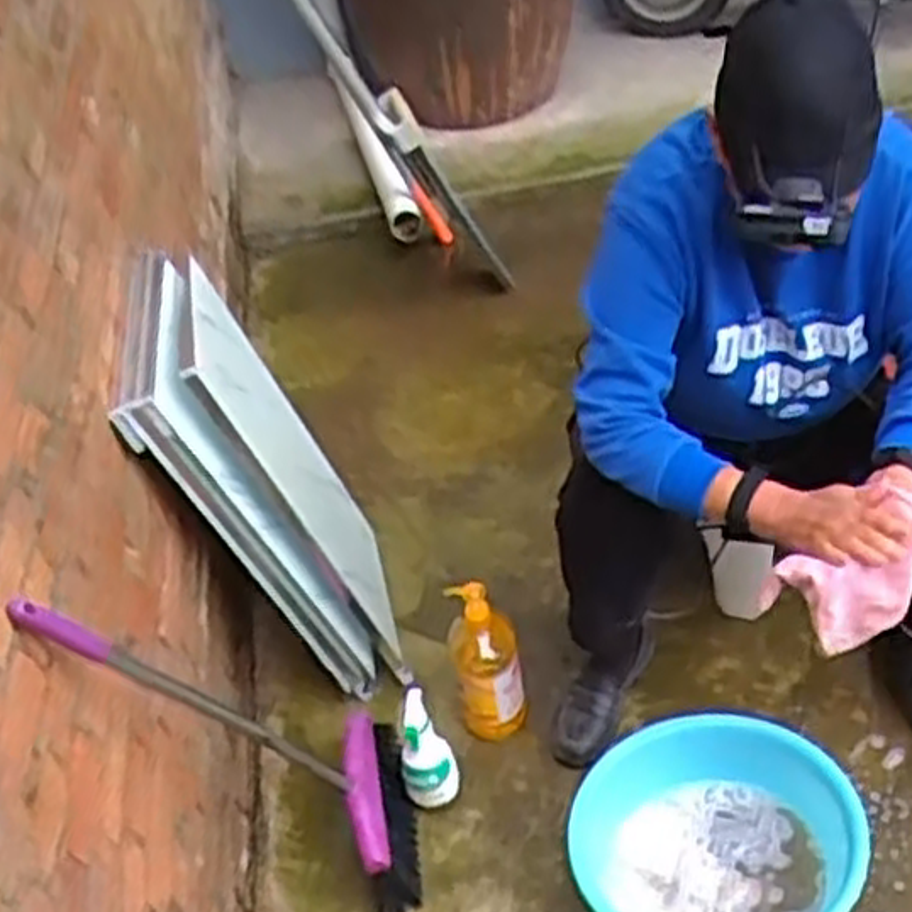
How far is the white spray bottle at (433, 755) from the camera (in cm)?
166.1
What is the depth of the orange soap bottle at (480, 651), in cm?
172.4
